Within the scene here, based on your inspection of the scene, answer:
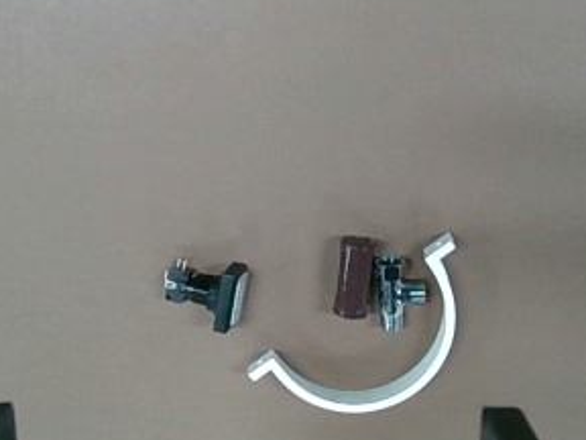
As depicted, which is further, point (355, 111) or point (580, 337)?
point (580, 337)

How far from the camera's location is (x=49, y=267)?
0.661 meters

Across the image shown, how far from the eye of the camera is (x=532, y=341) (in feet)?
2.161

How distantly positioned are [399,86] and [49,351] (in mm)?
367

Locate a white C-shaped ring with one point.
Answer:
(399, 392)

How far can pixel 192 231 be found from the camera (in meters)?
0.647

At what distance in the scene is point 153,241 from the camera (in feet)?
2.136

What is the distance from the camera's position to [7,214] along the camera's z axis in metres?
0.651

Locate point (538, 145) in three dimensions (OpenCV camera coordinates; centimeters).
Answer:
(19.3, -5.9, 61.6)

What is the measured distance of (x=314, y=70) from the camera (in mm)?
609

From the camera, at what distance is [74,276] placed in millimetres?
662

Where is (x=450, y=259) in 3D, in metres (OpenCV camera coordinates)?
(0.128, 0.031, 0.644)

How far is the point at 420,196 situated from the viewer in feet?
2.072

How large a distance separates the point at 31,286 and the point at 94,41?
0.212m

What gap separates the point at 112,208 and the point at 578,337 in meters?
0.396

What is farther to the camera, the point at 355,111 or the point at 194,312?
the point at 194,312

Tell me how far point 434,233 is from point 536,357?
0.450ft
